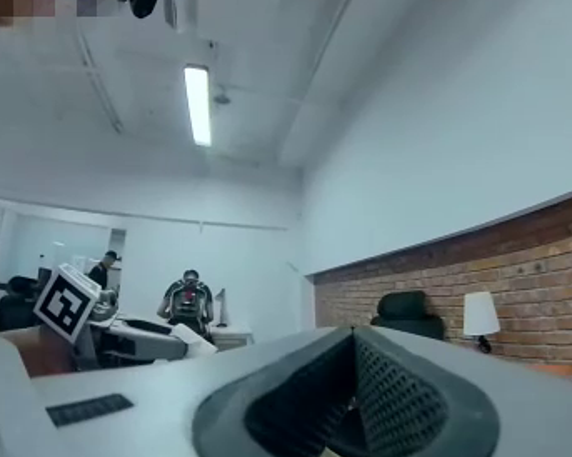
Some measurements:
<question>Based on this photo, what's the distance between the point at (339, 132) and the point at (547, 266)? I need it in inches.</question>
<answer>91.4</answer>
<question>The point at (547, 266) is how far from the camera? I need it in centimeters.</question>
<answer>65.0</answer>
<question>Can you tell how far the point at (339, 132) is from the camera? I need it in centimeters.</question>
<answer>256.9</answer>
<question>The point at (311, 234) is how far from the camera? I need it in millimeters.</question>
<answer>3367</answer>
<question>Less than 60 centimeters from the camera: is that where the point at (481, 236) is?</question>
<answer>No.</answer>
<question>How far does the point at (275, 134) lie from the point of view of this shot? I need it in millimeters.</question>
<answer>3298</answer>
